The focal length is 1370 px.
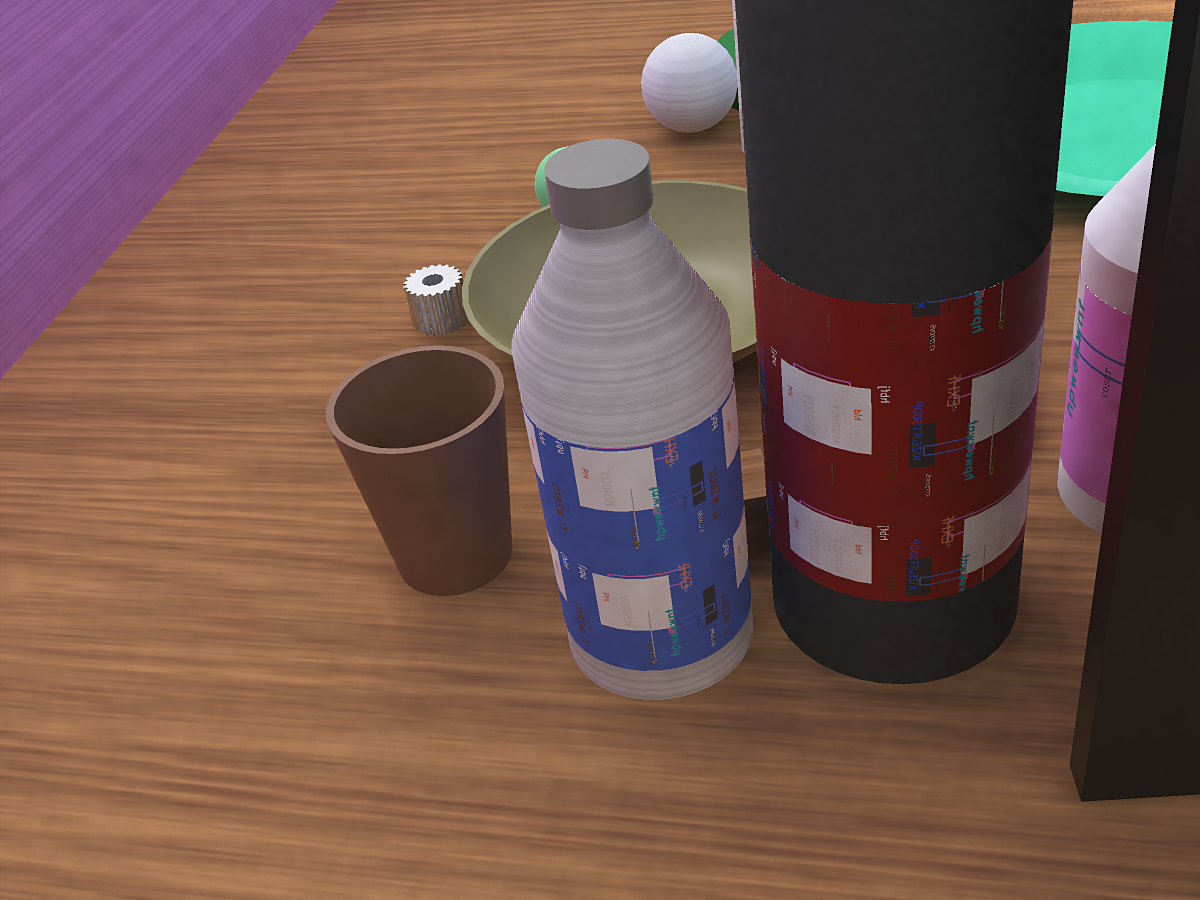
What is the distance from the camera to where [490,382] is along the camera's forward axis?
0.514 metres

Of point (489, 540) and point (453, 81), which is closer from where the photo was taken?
point (489, 540)

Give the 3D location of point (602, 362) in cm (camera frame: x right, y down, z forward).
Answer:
(0.1, -2.5, 39.7)

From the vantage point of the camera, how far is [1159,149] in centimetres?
29.9

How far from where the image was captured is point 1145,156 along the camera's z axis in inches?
17.83

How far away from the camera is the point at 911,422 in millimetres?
401

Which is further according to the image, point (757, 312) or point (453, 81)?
point (453, 81)

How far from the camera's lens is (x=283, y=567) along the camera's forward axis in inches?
22.00

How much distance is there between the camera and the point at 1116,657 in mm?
382

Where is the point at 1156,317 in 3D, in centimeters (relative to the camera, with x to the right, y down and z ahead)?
(12.7, -3.0, 31.3)

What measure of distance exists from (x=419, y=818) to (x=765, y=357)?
0.188m

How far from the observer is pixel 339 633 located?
0.525m

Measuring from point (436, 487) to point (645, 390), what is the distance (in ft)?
0.398

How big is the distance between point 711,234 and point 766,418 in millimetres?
271

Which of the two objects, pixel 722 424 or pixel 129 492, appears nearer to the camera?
pixel 722 424

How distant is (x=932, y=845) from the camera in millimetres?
420

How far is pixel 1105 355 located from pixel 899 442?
0.113m

